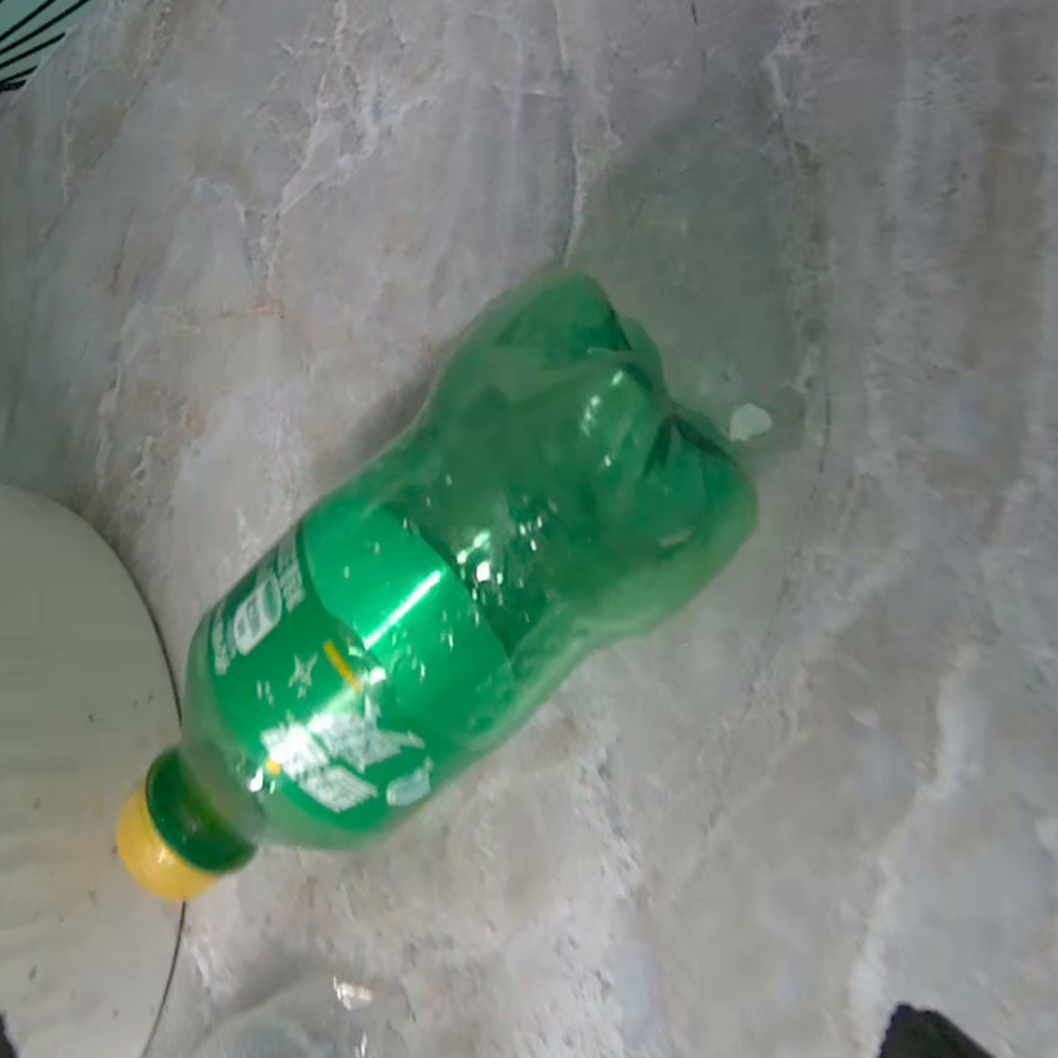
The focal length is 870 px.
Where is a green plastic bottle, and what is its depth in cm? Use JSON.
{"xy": [551, 515], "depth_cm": 14.2}
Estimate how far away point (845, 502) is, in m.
0.169
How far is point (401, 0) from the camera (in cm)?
24.4
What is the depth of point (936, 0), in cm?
17.0
